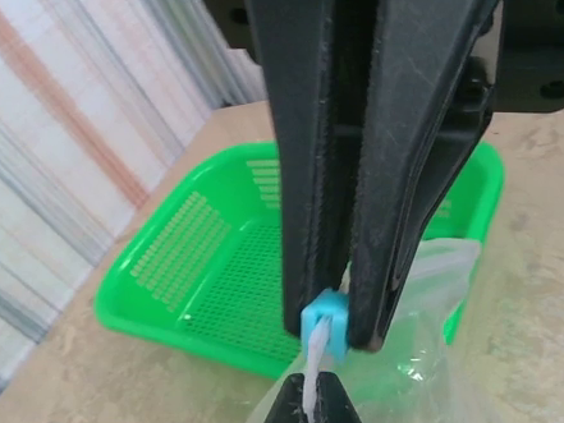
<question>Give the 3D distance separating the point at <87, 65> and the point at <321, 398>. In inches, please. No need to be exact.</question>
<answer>32 inches</answer>
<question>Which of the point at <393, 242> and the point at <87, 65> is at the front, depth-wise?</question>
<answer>The point at <393, 242></answer>
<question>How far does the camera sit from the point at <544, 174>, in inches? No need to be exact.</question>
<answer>20 inches</answer>
